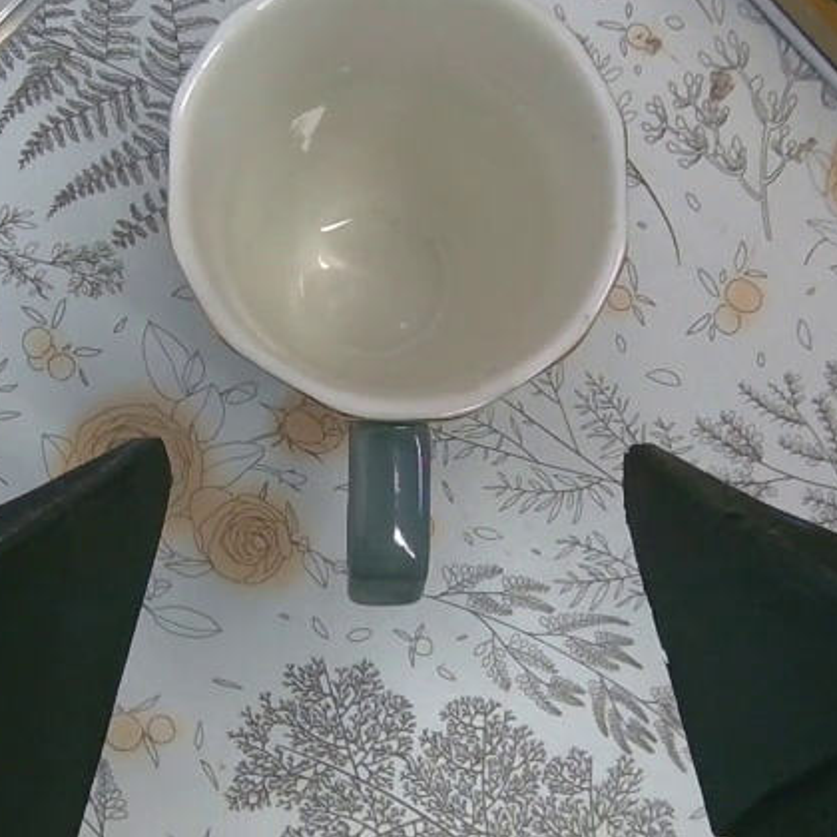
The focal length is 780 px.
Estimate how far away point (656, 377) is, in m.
0.25
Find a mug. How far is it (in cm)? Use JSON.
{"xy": [471, 102], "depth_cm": 16.0}
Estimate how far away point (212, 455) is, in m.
0.24
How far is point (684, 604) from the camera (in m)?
0.12
